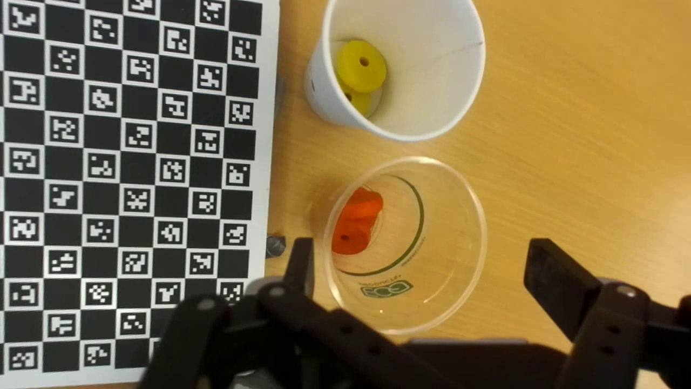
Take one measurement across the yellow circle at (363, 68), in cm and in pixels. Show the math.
Real size ≈ 3.6 cm
Opposite edges: (342, 47), (380, 86)
Size in pixels = √((380 − 342)² + (86 − 47)²) = 54 px
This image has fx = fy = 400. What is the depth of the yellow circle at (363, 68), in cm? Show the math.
Distance from the camera = focal length × real size ÷ size in pixels = 400 × 3.6 ÷ 54 = 26.7 cm
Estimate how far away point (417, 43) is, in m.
0.238
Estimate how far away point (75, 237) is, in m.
0.237
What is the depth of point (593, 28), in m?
0.347
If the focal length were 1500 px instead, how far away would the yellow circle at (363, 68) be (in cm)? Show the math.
Distance from the camera = focal length × real size ÷ size in pixels = 1500 × 3.6 ÷ 54 = 100.0 cm
